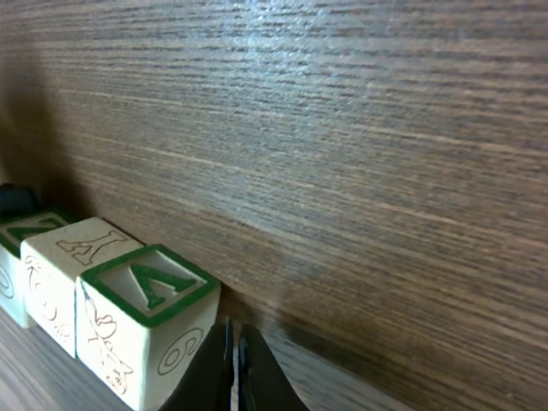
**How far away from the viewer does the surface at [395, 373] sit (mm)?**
88 millimetres

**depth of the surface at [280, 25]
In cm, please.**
8.2 centimetres

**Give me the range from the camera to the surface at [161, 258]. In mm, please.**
112 millimetres

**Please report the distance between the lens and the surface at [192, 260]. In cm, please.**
11.4 centimetres

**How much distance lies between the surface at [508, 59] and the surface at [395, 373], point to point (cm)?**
6.7 centimetres

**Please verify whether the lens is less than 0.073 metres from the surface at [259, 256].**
no

